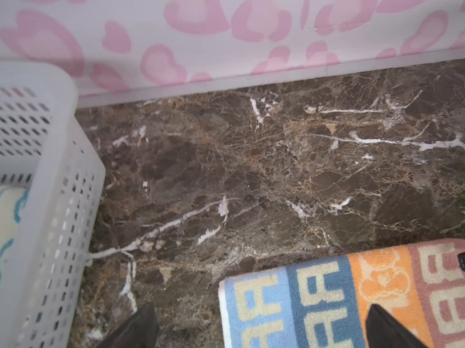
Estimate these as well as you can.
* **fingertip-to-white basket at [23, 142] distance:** 0.302 m
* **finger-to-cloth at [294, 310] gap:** 0.131 m
